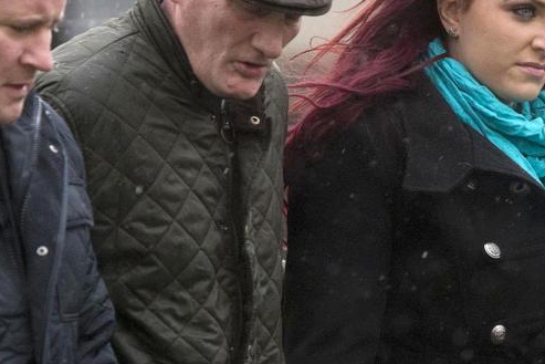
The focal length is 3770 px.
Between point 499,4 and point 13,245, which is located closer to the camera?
point 13,245

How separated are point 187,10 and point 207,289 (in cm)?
48

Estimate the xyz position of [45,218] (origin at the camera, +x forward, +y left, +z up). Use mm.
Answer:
(5755, 346, -56)

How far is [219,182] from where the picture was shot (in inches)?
258

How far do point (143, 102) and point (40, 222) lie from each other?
779 millimetres

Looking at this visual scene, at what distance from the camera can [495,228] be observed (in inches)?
280

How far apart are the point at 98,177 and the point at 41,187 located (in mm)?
599

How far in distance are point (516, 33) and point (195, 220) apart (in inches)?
37.7

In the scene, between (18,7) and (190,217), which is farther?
(190,217)

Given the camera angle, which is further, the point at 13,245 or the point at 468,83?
the point at 468,83

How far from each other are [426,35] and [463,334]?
65 centimetres

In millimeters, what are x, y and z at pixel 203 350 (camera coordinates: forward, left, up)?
(6378, 116, -284)

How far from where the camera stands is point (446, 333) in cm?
704

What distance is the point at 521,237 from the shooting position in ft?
23.4

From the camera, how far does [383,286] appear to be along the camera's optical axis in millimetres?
6952

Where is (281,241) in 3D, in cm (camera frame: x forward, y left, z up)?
(679, -2, -11)

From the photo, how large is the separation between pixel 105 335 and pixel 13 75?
0.71m

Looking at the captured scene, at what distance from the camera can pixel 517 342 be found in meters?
7.09

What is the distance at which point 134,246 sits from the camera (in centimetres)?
634

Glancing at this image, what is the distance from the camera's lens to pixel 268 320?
6.63 meters

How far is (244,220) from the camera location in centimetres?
654
